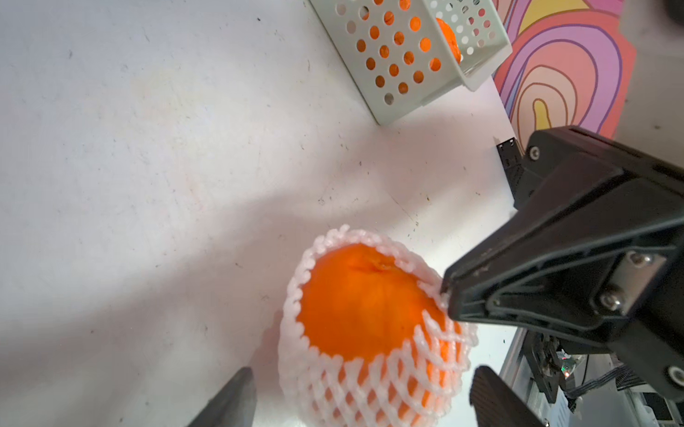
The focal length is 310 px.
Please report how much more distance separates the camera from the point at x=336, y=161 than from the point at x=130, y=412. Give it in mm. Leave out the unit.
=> 104
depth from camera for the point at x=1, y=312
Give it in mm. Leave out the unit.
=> 100
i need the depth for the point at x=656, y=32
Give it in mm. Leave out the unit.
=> 95
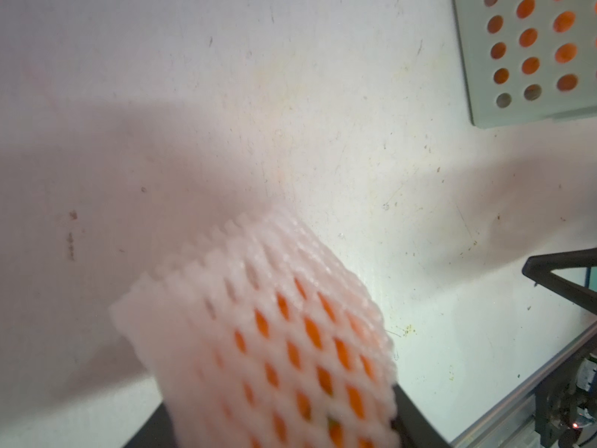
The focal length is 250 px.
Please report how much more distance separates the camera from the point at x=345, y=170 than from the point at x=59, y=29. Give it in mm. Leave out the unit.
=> 63
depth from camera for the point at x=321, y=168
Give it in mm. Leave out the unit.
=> 138
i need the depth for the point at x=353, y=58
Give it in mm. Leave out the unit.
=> 141
